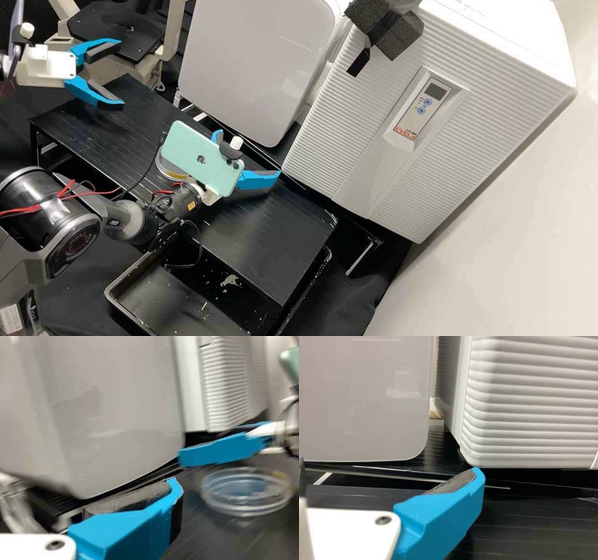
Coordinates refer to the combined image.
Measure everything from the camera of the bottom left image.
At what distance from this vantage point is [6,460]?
44.7 cm

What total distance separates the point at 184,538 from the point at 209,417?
30.2 cm

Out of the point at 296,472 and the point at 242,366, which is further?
the point at 242,366

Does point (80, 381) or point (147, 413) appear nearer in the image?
point (80, 381)

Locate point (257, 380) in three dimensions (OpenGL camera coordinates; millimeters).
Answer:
(257, 163, -629)

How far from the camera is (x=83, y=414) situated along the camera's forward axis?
12.62 inches

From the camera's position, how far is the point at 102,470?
0.34m

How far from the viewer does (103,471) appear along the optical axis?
345 mm

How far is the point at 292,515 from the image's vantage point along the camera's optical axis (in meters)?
0.24

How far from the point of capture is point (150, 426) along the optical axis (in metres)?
0.41

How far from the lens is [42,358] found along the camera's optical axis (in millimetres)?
284

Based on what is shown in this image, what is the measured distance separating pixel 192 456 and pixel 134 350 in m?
0.18

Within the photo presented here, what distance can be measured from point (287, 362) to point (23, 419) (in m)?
0.30

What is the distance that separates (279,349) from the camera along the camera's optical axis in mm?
701

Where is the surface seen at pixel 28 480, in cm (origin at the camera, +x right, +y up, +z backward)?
(-19.3, -5.2, -40.4)

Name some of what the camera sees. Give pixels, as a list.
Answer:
- clear petri dish [247, 497]

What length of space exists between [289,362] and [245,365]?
1.150 ft

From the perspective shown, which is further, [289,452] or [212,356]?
[212,356]
